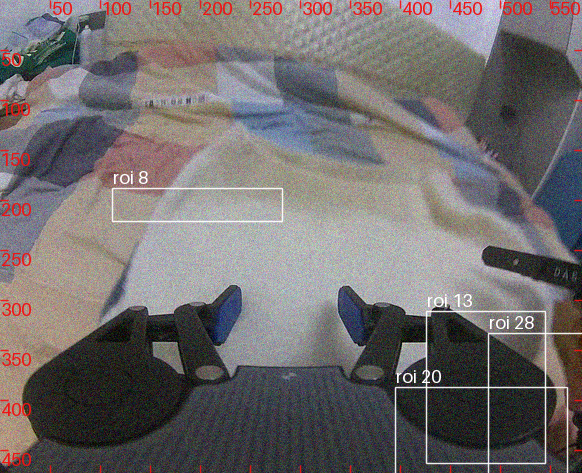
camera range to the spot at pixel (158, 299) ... 17.2 centimetres
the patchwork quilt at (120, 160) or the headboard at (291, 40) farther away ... The headboard
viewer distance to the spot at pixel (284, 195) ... 32.1 centimetres
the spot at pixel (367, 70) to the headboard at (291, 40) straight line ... 34.7 centimetres
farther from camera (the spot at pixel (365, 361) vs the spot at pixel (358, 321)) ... The spot at pixel (358, 321)
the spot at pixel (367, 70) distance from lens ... 98.9 centimetres
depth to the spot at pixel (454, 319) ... 8.3 centimetres
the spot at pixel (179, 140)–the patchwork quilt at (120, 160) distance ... 13.7 centimetres
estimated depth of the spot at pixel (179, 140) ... 49.5 centimetres
